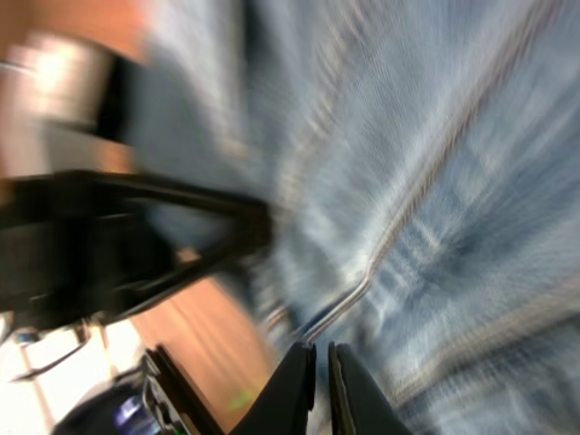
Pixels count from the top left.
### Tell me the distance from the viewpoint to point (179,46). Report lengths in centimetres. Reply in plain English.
Depth: 24.9 cm.

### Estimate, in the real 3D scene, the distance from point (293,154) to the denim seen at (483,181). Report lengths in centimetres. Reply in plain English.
That's roughly 10.1 cm.

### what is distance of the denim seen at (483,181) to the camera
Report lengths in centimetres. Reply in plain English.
The depth is 12.2 cm.

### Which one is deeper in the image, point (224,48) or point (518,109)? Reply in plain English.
Point (224,48) is more distant.

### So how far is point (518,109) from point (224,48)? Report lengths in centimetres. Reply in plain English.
Just about 16.5 cm.

